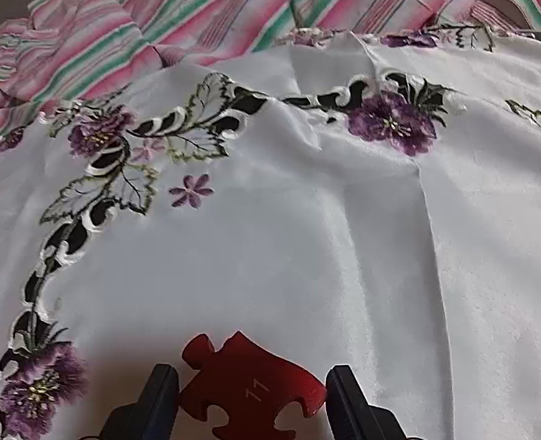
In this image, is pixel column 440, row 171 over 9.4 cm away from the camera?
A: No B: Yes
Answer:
B
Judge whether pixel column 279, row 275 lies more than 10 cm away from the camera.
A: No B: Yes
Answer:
B
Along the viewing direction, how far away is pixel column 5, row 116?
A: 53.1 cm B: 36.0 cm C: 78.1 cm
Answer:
A
